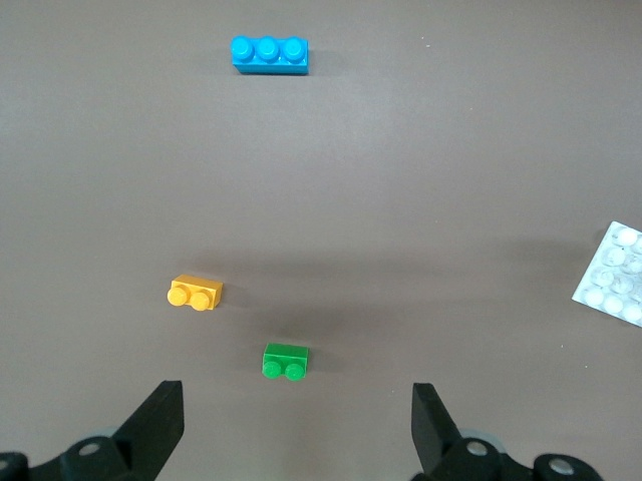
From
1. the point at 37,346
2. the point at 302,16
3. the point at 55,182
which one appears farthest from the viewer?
the point at 37,346

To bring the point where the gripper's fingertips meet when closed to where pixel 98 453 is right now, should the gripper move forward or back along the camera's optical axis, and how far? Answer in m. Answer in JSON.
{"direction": "back", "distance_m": 0.063}

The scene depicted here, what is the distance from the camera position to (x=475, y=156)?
1.774ft

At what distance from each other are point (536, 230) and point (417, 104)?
0.820 feet

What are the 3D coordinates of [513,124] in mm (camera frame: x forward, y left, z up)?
(533, -261, 166)

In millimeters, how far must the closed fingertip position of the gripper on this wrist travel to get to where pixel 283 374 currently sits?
409

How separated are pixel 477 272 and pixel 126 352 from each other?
0.546 meters

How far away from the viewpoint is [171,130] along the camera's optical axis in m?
0.535

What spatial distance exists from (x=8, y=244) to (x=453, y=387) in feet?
2.306

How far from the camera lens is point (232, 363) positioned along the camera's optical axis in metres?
0.599

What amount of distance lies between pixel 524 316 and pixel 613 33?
40.2cm

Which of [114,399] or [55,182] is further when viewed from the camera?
[114,399]

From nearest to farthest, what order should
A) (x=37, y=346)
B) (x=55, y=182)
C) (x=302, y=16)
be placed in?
(x=302, y=16), (x=55, y=182), (x=37, y=346)

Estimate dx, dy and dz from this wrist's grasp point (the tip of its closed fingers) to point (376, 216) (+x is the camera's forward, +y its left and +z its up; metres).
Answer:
(0.392, -0.085, 0.102)

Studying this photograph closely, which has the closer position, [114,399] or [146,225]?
[146,225]

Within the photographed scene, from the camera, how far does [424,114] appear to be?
530mm

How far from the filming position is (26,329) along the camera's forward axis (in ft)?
1.931

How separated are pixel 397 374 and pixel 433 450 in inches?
19.94

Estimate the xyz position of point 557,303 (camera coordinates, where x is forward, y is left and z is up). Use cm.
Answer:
(58.0, -35.0, -8.8)

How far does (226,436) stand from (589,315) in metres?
0.596

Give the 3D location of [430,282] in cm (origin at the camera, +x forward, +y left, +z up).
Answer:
(57.4, -15.7, -5.5)

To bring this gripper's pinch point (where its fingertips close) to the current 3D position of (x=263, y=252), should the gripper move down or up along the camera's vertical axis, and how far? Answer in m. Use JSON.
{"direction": "up", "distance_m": 0.052}

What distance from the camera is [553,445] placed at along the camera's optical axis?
2.045 feet

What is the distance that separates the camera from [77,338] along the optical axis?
0.591 m

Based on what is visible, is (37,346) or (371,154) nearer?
(371,154)

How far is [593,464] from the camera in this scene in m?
0.629

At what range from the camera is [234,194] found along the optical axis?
0.551 meters
